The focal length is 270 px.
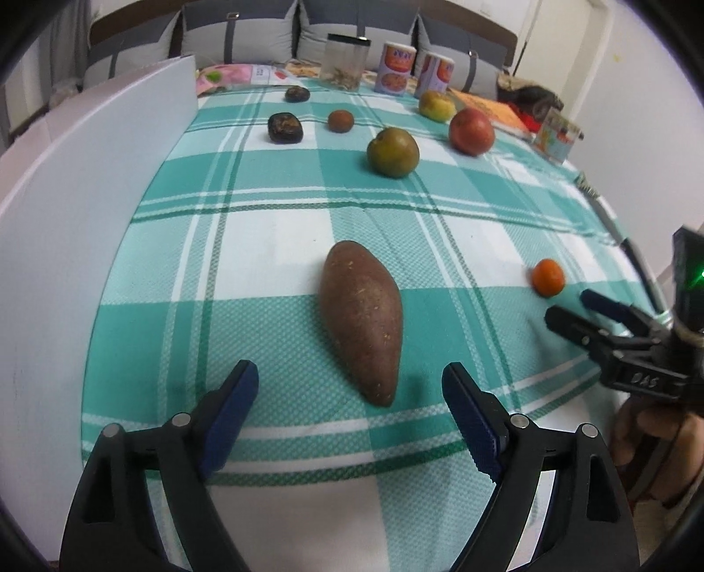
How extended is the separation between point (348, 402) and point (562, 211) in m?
0.405

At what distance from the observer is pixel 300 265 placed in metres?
0.165

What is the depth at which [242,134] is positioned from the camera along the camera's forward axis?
10.22 inches

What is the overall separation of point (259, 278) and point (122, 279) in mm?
102

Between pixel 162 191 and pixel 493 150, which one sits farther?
pixel 493 150

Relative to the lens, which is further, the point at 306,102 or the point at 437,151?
the point at 306,102

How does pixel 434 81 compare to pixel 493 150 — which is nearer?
pixel 493 150

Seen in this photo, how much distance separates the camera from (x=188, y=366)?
4.66 inches

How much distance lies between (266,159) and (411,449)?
0.848 feet

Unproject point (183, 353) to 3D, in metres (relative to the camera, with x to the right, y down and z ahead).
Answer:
(-0.087, 0.033, 0.122)

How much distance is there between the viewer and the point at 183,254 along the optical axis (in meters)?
0.156

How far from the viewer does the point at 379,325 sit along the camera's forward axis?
118 mm

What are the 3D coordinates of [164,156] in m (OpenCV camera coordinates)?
(-0.196, -0.144, 0.215)

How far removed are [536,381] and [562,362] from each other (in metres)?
0.039

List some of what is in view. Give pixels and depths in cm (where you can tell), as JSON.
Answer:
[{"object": "white board", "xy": [88, 185]}, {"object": "sweet potato", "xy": [362, 318], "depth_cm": 11.9}, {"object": "yellowish fruit", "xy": [436, 106], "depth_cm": 36.0}, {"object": "small reddish-brown fruit", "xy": [340, 121], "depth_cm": 27.4}, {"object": "green-brown round fruit", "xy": [393, 152], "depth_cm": 21.5}, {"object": "clear jar", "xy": [344, 63]}]

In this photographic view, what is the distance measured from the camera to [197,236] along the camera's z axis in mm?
167

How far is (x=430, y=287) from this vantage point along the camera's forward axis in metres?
0.171

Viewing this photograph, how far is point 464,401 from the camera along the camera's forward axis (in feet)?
0.295
